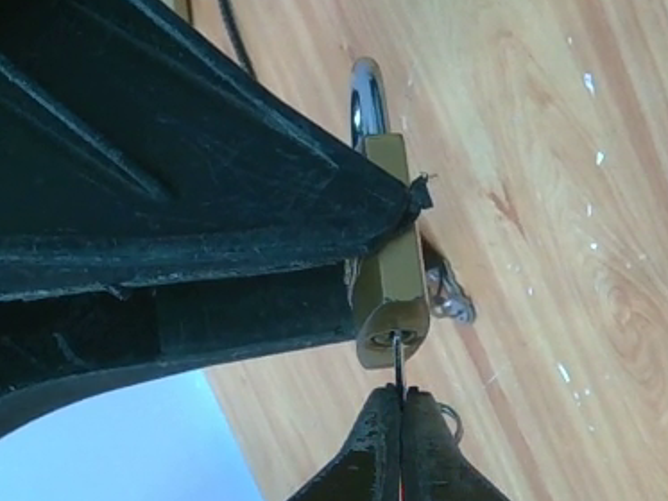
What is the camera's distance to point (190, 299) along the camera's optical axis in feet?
0.528

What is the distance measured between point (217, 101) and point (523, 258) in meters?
0.215

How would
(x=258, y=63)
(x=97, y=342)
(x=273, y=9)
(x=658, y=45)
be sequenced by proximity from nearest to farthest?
(x=97, y=342) < (x=658, y=45) < (x=273, y=9) < (x=258, y=63)

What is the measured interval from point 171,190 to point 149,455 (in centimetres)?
66.7

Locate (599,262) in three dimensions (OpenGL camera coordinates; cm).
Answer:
(10.0, -0.4, -28.5)

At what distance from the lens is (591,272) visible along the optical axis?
290mm

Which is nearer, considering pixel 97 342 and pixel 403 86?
pixel 97 342

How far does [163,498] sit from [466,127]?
54.8 centimetres

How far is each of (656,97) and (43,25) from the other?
184mm

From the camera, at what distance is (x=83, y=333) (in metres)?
0.160

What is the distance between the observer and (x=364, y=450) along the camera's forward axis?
10.5cm

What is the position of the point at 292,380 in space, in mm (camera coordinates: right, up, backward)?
(-30, -98, -582)

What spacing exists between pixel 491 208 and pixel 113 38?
8.57 inches

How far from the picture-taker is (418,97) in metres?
0.343

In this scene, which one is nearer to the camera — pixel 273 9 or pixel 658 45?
pixel 658 45

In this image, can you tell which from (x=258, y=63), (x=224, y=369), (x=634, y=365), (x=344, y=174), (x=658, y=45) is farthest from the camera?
(x=224, y=369)

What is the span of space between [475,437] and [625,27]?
231 mm

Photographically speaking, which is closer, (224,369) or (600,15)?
(600,15)

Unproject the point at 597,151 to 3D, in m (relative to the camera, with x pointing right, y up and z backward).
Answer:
(0.093, 0.035, -0.269)

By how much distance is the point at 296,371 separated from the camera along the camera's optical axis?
0.570 meters

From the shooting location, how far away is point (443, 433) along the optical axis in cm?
11.3

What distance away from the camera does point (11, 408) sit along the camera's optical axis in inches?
6.30

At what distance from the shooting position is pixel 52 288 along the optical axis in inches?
4.73
